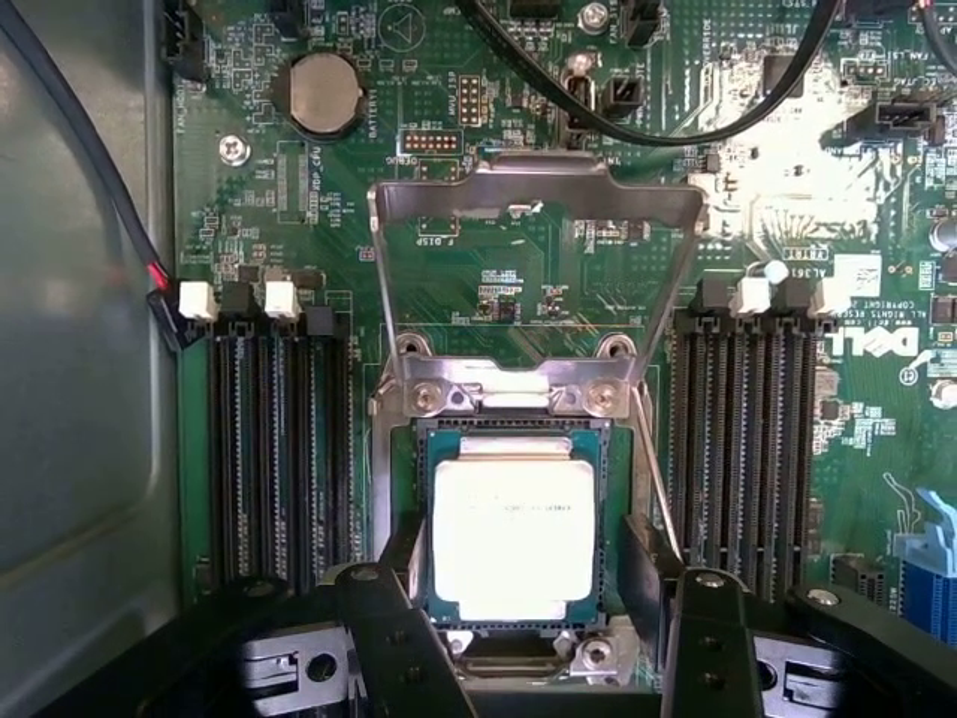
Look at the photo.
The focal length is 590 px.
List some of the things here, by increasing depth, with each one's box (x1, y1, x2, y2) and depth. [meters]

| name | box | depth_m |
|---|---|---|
| silver screw | [807, 589, 840, 607] | 0.098 |
| black cable | [0, 0, 169, 289] | 0.105 |
| black cable | [456, 0, 842, 147] | 0.129 |
| silver screw | [414, 383, 441, 413] | 0.154 |
| silver screw | [586, 383, 619, 416] | 0.154 |
| silver screw | [218, 135, 251, 168] | 0.155 |
| black memory slot | [755, 332, 785, 600] | 0.156 |
| green motherboard | [173, 0, 957, 610] | 0.156 |
| black memory slot | [776, 329, 806, 595] | 0.156 |
| black memory slot | [721, 332, 748, 573] | 0.157 |
| black memory slot | [740, 334, 767, 591] | 0.157 |
| black memory slot | [704, 334, 733, 570] | 0.158 |
| black memory slot | [668, 334, 694, 547] | 0.158 |
| black memory slot | [685, 335, 710, 565] | 0.159 |

